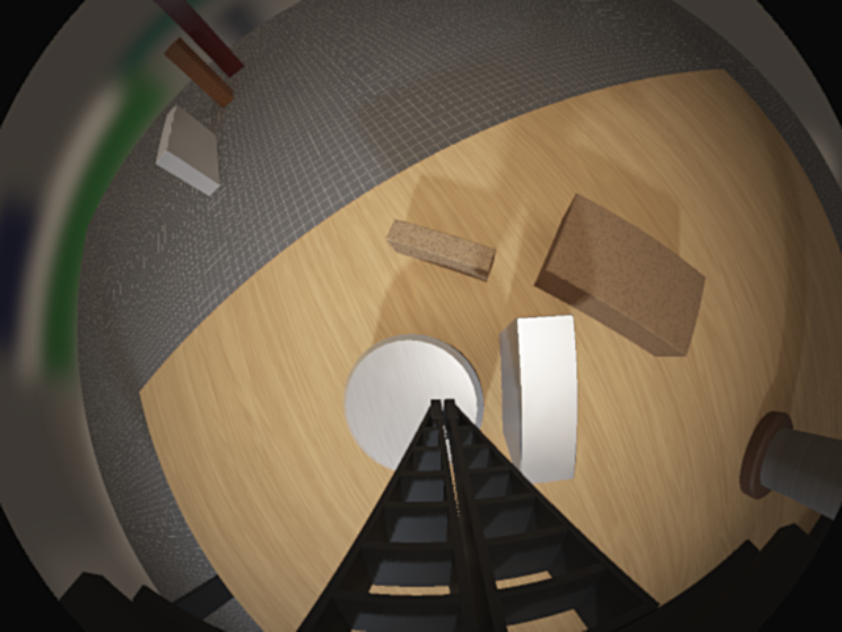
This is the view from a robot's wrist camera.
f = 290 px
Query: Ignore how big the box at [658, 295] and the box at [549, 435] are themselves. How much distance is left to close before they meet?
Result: ~2.8 centimetres.
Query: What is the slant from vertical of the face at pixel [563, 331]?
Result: ~90 deg.
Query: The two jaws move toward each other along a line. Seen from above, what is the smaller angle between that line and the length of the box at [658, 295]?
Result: ~30 deg.
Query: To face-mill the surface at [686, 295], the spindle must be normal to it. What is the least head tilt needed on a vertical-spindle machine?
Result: ~0 deg.
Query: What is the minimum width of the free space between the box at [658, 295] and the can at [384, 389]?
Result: ~6.7 centimetres.
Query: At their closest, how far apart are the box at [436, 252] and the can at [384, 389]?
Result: ~4.8 centimetres.
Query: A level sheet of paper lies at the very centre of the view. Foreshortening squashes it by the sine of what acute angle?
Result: ~76 deg.
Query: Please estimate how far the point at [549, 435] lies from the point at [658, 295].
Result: ~11.6 centimetres.
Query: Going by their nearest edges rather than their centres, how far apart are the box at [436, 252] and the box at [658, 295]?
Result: ~3.1 centimetres.
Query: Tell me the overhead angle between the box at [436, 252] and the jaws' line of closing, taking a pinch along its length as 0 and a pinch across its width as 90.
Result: ~23 deg.
